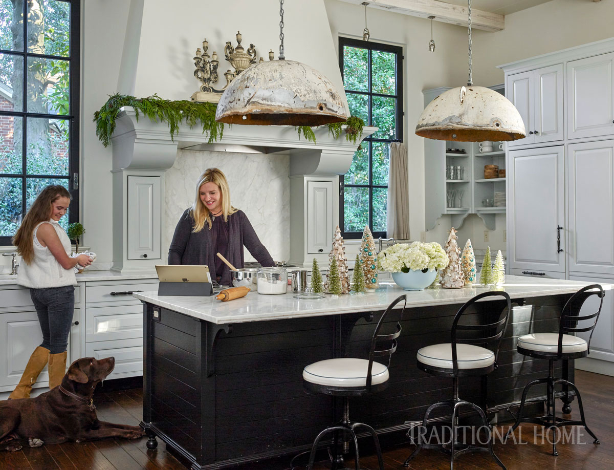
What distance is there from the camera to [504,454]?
136 inches

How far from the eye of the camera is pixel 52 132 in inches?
203

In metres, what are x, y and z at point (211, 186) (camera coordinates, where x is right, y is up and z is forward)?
(-0.61, 0.31, 3.88)

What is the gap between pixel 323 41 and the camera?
574 centimetres

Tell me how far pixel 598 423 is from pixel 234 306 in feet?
8.56

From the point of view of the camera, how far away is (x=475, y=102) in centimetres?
343

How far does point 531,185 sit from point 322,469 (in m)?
3.74

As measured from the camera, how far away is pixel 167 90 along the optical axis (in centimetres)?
497

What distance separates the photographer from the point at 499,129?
11.2ft

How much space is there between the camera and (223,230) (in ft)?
13.3

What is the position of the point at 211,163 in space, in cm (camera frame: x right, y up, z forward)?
(-89, 67, 563)

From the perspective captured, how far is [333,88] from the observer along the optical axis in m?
2.87

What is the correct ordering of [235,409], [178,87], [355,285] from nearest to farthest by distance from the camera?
[235,409], [355,285], [178,87]

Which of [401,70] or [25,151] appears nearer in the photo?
[25,151]

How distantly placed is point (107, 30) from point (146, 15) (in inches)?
19.9

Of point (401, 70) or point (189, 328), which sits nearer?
point (189, 328)

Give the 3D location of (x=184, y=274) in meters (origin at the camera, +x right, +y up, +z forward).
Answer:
(-0.67, -0.22, 3.34)

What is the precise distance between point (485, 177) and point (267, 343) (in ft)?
14.6

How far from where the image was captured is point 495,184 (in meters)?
6.92

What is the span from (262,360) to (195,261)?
1139 millimetres

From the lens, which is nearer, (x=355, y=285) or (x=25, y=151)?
(x=355, y=285)

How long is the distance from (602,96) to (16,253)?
5.00 m

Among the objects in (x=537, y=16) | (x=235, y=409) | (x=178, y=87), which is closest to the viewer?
(x=235, y=409)
